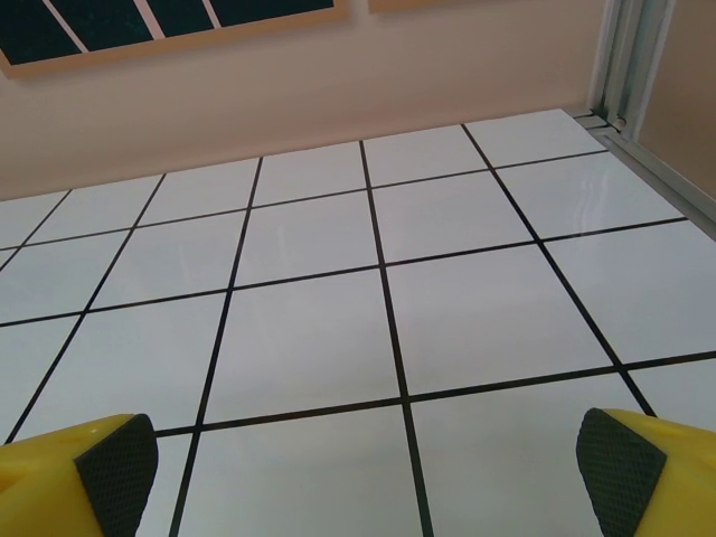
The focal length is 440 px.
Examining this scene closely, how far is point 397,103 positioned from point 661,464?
17.18 inches

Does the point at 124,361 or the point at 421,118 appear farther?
the point at 421,118

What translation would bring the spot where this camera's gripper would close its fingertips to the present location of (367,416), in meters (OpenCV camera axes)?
(0.002, 0.032, 0.110)

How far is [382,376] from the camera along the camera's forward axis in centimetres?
22.0

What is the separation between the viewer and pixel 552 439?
0.600ft

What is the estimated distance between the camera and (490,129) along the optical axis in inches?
16.32

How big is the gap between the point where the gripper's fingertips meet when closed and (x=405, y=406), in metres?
0.117

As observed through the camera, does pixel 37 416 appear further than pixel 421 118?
No

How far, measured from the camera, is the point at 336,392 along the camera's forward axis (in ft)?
0.711

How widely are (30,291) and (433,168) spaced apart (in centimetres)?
32.4

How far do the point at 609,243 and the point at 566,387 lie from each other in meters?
0.117

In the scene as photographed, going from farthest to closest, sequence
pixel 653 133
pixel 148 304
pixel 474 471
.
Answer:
pixel 653 133, pixel 148 304, pixel 474 471

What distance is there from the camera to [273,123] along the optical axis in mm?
456

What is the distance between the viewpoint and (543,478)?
0.171 metres

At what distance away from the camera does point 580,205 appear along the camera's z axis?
304mm

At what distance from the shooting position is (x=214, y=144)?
46.4 centimetres

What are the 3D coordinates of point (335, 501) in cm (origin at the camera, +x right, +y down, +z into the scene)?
(-0.9, 9.2, 17.6)

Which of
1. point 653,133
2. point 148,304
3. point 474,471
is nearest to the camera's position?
point 474,471

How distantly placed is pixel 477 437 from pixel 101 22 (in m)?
0.457

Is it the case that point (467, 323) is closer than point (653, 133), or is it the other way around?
point (467, 323)

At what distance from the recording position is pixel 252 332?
25.5 centimetres

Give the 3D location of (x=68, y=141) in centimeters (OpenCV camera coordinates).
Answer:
(-29.9, -13.7, 45.3)

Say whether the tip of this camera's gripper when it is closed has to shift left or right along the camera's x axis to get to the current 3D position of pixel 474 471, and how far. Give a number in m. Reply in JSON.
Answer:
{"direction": "right", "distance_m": 0.045}

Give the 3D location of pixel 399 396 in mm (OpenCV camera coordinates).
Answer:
(20, 58, 209)

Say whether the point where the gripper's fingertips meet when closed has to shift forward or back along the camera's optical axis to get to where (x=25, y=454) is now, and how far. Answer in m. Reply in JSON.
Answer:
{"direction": "back", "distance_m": 0.020}

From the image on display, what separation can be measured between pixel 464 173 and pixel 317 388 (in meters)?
0.223

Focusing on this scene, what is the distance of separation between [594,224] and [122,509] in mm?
296
